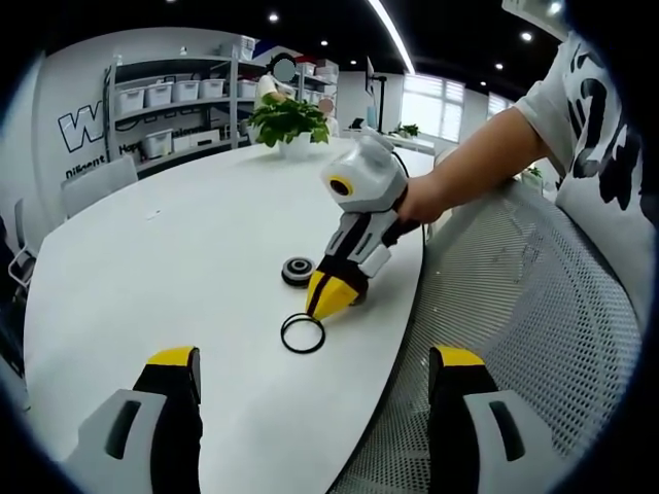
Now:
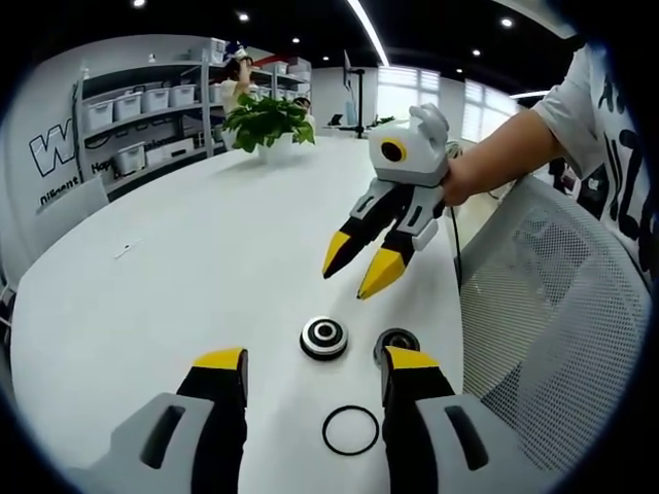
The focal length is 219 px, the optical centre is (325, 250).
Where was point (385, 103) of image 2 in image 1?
[409, 111]
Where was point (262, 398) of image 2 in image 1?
[245, 305]
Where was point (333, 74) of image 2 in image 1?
[359, 78]
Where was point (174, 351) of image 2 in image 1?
[190, 275]
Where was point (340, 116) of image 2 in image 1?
[361, 120]
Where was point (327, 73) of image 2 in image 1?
[354, 77]
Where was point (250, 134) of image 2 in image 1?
[272, 131]
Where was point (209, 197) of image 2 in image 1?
[232, 180]
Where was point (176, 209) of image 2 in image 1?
[203, 188]
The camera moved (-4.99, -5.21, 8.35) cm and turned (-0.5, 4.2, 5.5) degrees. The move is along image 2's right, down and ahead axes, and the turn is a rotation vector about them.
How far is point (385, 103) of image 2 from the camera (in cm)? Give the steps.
Same point in image 1: (409, 111)
Lens distortion: too large to triangulate
Depth by eye ~ 427.6 cm
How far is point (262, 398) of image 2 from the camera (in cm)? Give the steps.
Same point in image 1: (245, 305)
Lens distortion: too large to triangulate
Depth by eye ~ 14.6 cm
